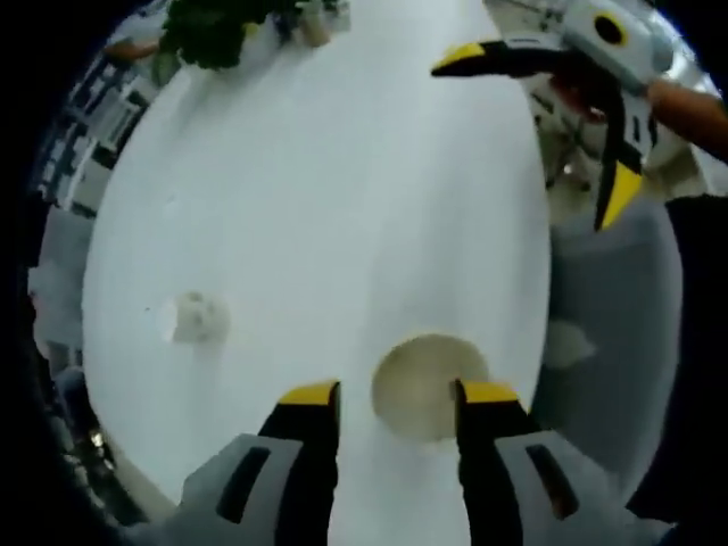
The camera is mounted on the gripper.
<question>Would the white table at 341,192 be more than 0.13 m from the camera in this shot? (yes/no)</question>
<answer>yes</answer>
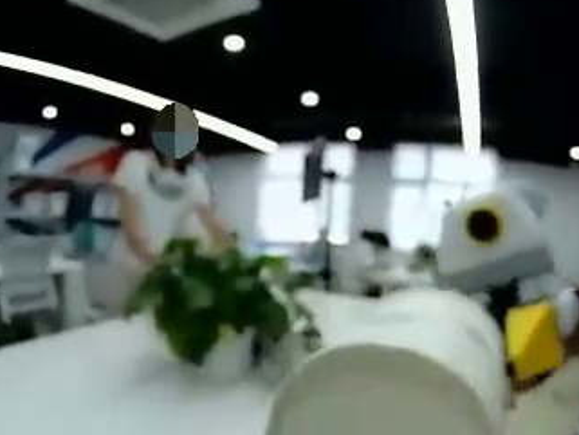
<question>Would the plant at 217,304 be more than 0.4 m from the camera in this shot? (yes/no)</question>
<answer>yes</answer>
